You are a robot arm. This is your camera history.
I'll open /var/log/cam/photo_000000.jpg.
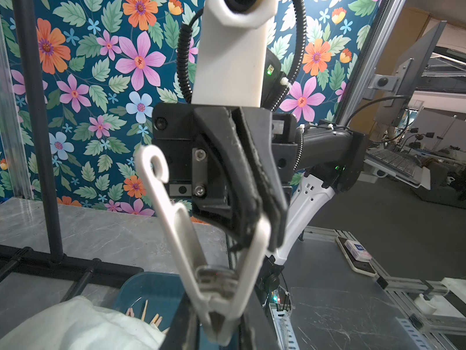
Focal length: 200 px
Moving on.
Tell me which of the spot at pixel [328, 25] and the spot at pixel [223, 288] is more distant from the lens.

The spot at pixel [328, 25] is the more distant one.

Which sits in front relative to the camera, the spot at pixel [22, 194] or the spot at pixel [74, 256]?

The spot at pixel [74, 256] sits closer.

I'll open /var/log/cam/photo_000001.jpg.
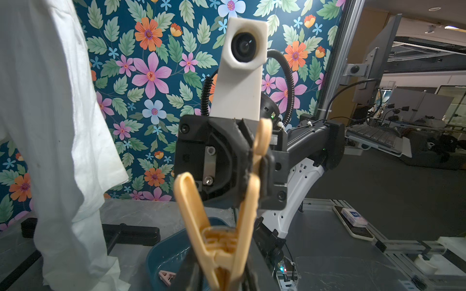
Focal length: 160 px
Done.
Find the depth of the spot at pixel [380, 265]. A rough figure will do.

Roughly 22 inches.

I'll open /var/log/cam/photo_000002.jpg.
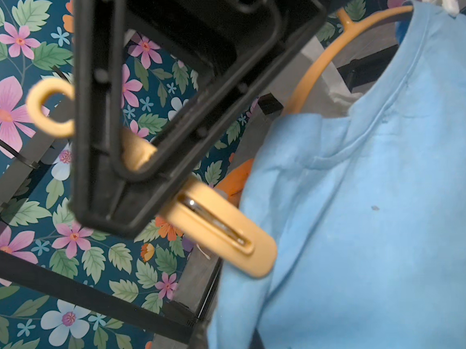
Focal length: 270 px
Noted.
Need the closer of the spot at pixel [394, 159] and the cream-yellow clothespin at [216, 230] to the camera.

The closer one is the cream-yellow clothespin at [216, 230].

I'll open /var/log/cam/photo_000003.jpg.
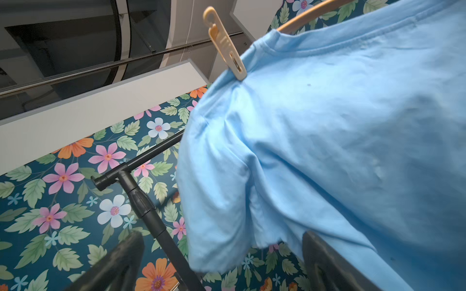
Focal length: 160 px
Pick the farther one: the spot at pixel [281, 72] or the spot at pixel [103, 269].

The spot at pixel [281, 72] is further away.

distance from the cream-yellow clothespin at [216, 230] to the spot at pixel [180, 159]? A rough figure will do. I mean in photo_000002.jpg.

It's about 1 inch.

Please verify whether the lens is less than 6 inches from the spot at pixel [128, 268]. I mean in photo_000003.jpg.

yes

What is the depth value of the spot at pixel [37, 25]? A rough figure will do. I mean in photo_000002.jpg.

Somewhere near 20 inches.

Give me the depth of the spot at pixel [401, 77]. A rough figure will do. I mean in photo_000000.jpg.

Roughly 23 inches.

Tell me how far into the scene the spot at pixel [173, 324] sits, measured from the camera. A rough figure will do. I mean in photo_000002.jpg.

It's 15 inches away.

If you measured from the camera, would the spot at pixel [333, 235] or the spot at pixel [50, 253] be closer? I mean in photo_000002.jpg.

The spot at pixel [333, 235] is closer to the camera.

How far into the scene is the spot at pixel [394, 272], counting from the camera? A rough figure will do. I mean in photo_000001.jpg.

Its depth is about 21 inches.

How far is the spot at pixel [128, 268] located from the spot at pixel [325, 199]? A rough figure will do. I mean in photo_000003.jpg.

My estimate is 6 inches.

